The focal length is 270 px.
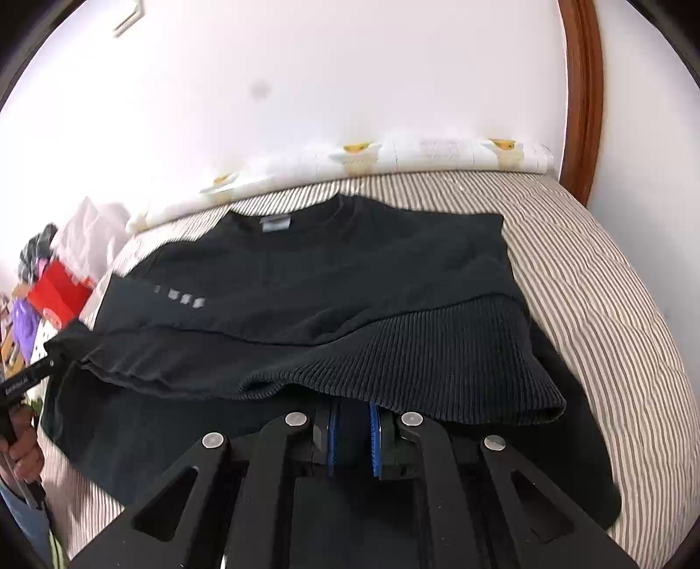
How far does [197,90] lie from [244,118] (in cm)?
11.5

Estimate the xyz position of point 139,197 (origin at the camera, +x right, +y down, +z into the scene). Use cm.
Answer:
(-49.2, -23.1, 45.1)

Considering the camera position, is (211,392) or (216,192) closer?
(211,392)

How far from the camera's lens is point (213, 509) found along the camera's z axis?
0.043 metres

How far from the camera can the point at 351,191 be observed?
0.368 metres

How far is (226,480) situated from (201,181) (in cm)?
53.6

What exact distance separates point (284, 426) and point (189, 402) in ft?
0.427

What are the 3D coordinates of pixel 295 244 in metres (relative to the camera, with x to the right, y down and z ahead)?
(-0.060, -0.056, 0.278)

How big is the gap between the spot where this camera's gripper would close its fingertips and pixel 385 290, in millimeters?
91

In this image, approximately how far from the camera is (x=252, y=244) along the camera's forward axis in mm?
295

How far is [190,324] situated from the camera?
213 millimetres

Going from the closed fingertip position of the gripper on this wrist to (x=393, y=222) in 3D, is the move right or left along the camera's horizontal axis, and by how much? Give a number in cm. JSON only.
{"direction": "right", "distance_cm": 4.1}

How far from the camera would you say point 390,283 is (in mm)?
210

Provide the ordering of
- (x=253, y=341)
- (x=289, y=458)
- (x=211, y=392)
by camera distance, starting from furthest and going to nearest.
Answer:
(x=253, y=341), (x=211, y=392), (x=289, y=458)

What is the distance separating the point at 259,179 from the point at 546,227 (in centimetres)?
42.2

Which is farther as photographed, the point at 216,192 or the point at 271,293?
the point at 216,192

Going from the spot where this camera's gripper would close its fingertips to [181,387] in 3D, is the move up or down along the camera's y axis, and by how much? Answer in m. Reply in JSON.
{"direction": "down", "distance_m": 0.029}

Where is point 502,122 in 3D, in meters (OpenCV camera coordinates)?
(0.253, -0.295, 0.334)

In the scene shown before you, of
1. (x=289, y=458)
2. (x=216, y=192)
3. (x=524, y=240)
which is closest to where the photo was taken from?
(x=289, y=458)

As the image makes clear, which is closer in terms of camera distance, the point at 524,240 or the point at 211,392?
the point at 211,392

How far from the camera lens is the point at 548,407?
8.9cm

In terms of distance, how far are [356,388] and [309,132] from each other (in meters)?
0.416

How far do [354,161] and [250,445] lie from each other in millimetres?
391

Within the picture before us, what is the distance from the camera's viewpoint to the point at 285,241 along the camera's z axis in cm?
28.6

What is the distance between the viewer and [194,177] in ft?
1.406

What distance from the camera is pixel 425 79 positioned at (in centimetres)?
30.3

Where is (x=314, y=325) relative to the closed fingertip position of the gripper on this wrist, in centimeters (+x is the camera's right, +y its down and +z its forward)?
(-2.8, -1.7, 6.4)
